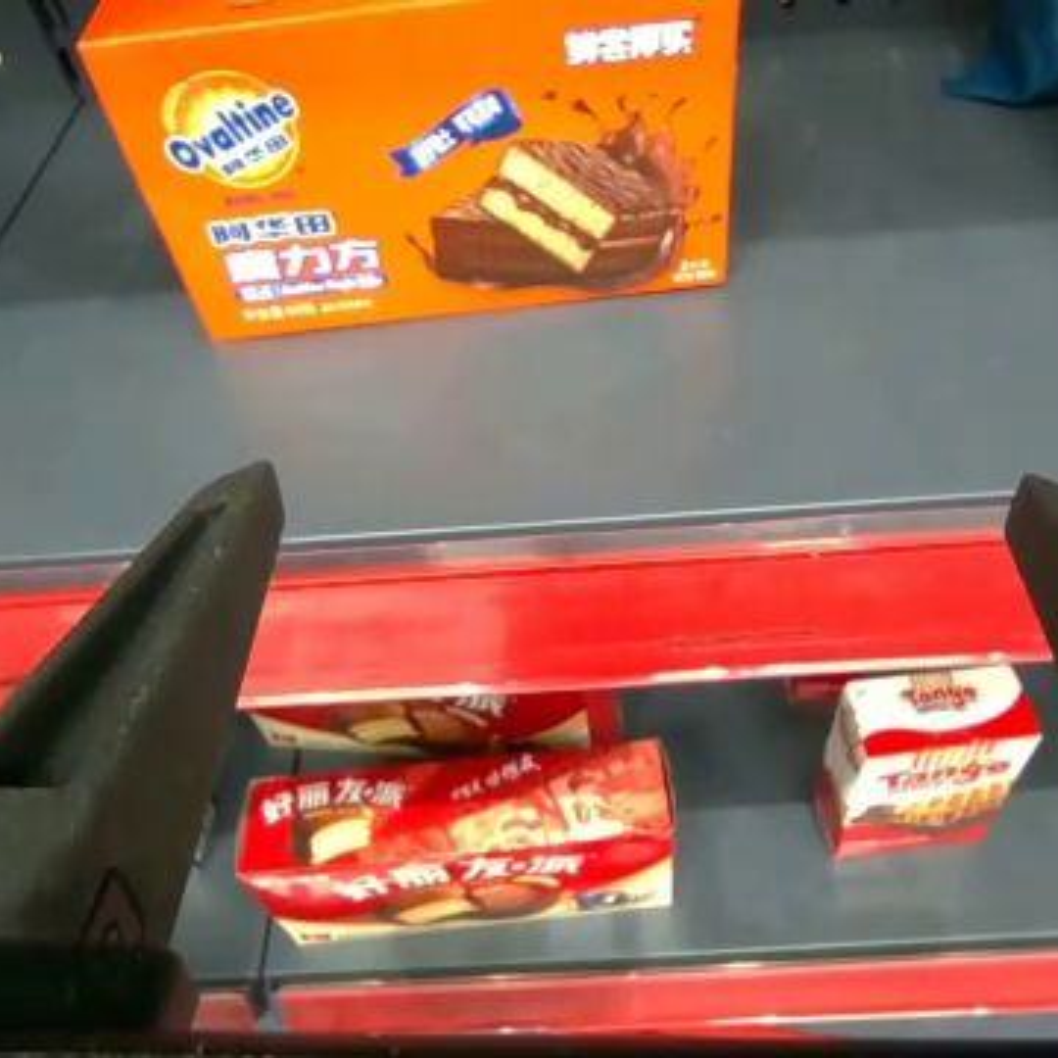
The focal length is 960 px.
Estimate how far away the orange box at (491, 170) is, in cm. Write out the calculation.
Actual span ≈ 17.6 cm
Endpoints: (133, 170), (730, 170)
Apparent span = 730 - 133 = 597 px
Distance from the camera = focal length · actual span / apparent span = 960 · 17.6 / 597 = 28.3 cm
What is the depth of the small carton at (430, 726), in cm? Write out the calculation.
Actual span ≈ 24.6 cm
Endpoints: (266, 736), (616, 716)
Apparent span = √((616 - 266)² + (736 - 716)²) = 351 px
Distance from the camera = focal length · actual span / apparent span = 960 · 24.6 / 351 = 67.3 cm
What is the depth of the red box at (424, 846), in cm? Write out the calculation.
Actual span ≈ 23.9 cm
Endpoints: (238, 866), (671, 820)
Apparent span = √((671 - 238)² + (866 - 820)²) = 435 px
Distance from the camera = focal length · actual span / apparent span = 960 · 23.9 / 435 = 52.7 cm
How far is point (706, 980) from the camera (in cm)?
59.1
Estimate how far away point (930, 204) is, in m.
0.357
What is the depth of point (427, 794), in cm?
53.9
